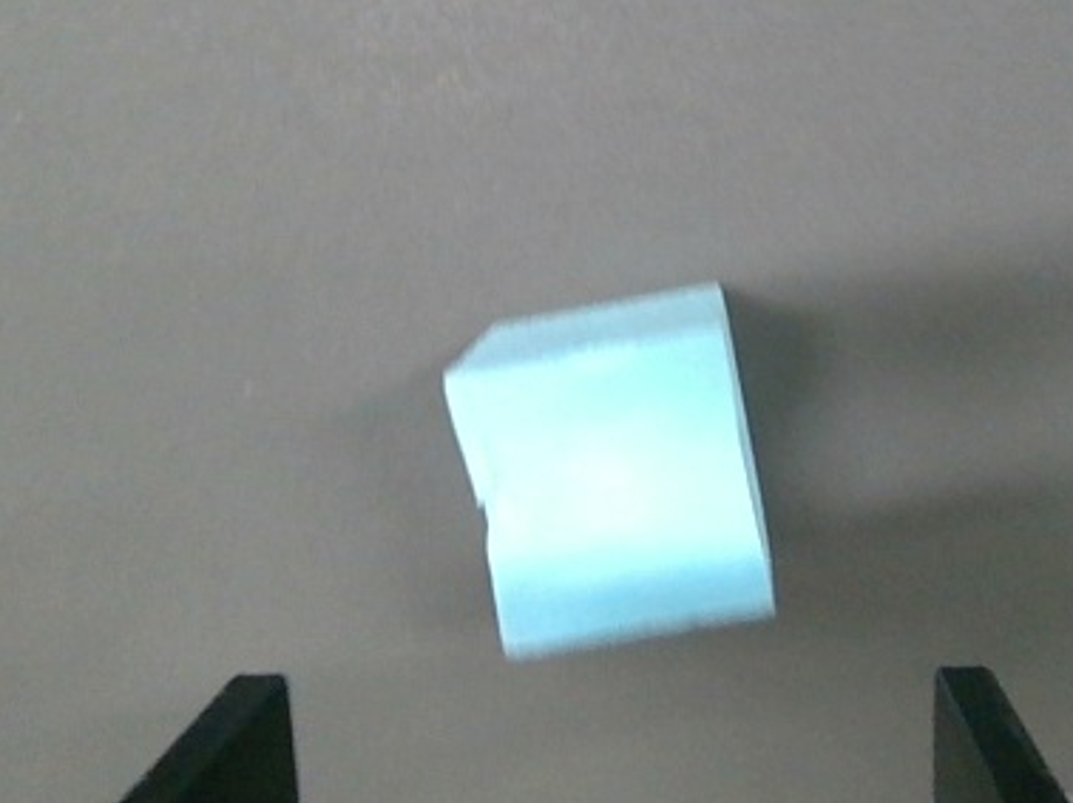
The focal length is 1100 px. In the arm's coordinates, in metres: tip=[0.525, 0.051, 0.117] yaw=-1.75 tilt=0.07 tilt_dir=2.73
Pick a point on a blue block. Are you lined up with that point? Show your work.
Blue block: pixel (614, 472)
Where the gripper would land: (641, 590)
Offset right in the picture ≈ -0.005 m
Offset up in the picture ≈ 0.026 m
Picture right, in the arm's axes = (cos(yaw), sin(yaw)) = (cos(-1.75), sin(-1.75)) = (-0.178, -0.984)
Picture up, in the arm's axes = (-sin(yaw), cos(yaw)) = (0.984, -0.178)
Move = offset right * picture right + offset up * picture up = -0.005 * (-0.178, -0.984) + 0.026 * (0.984, -0.178) = (0.026, 0.000) m
New position = tip + move = (0.525, 0.051) + (0.026, 0.000) = (0.551, 0.051) m
Distance to move = sqrt(0.026^2 + 0.000^2) = 0.026 m
Lined up (within 0.02 m)? 0.026 >= 0.02, so no
